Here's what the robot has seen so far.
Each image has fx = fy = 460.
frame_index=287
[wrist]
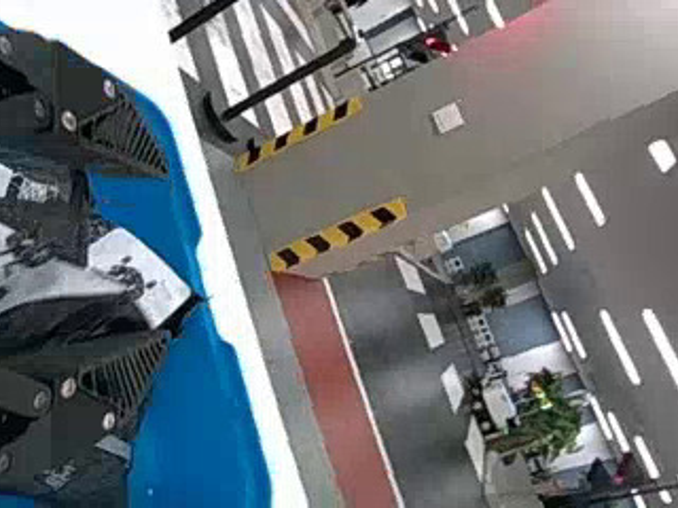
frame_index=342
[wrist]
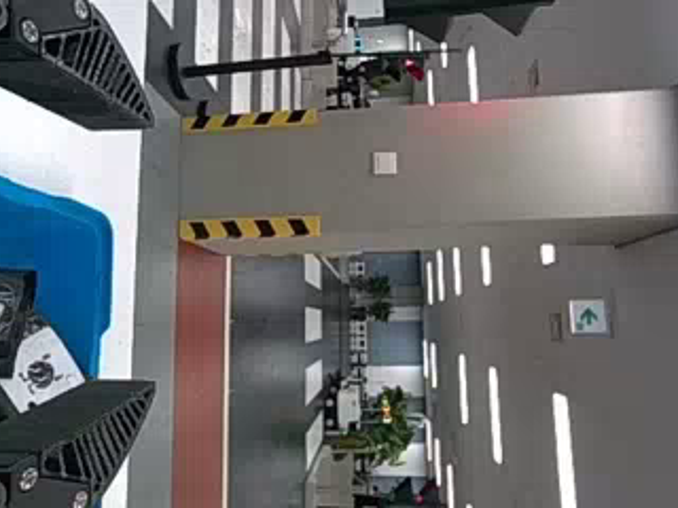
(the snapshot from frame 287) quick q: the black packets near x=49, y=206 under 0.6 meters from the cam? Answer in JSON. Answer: {"result": true}
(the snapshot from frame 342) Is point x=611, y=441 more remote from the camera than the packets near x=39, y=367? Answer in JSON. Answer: {"result": true}
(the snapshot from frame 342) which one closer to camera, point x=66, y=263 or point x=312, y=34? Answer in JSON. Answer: {"result": "point x=66, y=263"}
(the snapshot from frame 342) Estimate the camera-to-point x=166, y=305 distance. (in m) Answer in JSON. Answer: {"result_m": 2.38}
